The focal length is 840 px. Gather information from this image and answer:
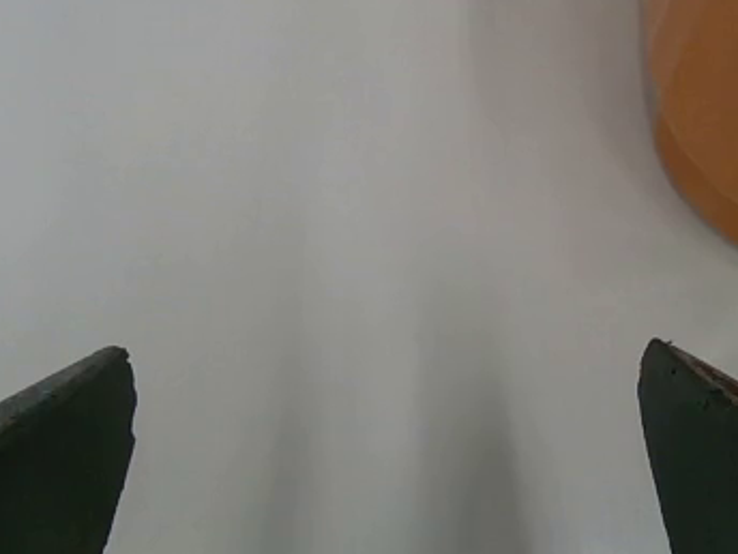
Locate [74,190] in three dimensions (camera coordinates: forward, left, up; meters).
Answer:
(0.268, 0.093, 0.027)

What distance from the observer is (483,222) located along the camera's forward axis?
259mm

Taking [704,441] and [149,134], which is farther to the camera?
[149,134]

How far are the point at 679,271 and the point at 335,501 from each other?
0.402ft

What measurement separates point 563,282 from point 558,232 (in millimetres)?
16

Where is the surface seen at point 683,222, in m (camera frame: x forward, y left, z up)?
(0.257, -0.098, 0.017)

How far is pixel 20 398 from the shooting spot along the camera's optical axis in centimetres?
11.8

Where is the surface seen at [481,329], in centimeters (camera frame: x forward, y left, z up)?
(24.6, -3.3, -1.5)

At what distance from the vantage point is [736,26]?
0.198m

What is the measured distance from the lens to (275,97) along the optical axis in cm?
27.9

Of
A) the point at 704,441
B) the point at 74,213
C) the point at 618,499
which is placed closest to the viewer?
the point at 704,441

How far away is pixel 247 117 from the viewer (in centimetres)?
27.6

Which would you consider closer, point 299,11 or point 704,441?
point 704,441

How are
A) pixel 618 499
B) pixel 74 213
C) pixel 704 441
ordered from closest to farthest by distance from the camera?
pixel 704 441, pixel 618 499, pixel 74 213

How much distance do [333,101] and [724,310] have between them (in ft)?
0.457

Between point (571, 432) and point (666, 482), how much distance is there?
9.9cm

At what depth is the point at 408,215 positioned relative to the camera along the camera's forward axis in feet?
0.855

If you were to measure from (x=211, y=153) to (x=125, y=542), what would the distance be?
11.9cm

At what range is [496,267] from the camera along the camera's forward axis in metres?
0.253

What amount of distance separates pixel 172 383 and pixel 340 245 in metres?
0.063

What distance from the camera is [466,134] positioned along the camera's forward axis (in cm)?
27.1

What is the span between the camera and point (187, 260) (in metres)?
0.258

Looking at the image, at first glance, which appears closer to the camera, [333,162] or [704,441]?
[704,441]
